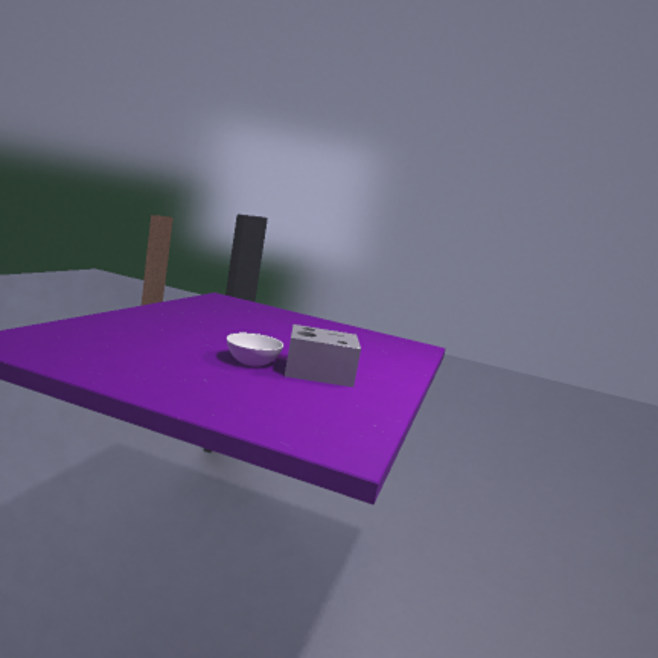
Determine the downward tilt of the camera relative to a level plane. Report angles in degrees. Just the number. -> 13
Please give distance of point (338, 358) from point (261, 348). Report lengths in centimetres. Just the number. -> 17.3
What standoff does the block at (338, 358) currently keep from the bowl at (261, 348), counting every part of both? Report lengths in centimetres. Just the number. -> 1.1
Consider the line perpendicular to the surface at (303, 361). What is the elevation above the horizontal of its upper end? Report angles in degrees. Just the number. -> 0
